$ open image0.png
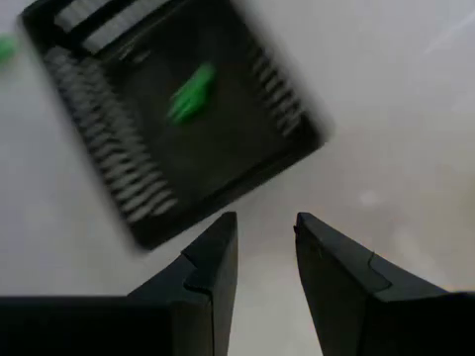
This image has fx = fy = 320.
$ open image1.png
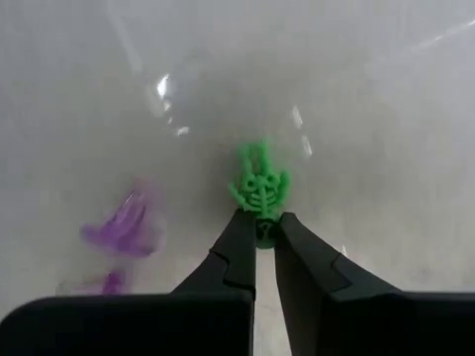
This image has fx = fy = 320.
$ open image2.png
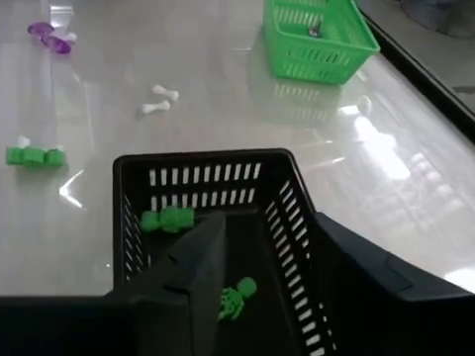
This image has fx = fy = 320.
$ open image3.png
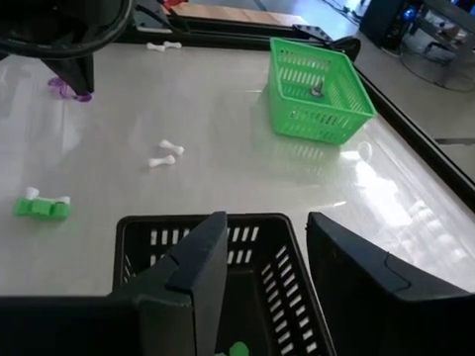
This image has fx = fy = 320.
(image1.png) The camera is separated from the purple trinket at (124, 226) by 10.5 cm.
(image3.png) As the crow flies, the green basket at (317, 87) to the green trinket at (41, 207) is 37.5 cm.
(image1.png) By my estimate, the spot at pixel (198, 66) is 9.8 cm from the camera.
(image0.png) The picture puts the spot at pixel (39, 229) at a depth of 23.3 cm.
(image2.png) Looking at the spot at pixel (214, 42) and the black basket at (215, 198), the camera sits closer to the black basket at (215, 198).
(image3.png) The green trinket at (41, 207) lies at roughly 23.4 cm from the camera.
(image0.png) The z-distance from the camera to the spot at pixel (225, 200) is 15.1 cm.
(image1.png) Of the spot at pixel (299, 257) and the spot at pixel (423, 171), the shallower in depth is the spot at pixel (299, 257).
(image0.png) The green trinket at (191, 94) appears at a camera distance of 20.2 cm.
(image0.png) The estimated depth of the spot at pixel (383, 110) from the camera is 19.2 cm.
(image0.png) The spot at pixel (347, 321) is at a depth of 6.9 cm.
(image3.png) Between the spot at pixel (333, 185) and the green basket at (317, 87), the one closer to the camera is the spot at pixel (333, 185).
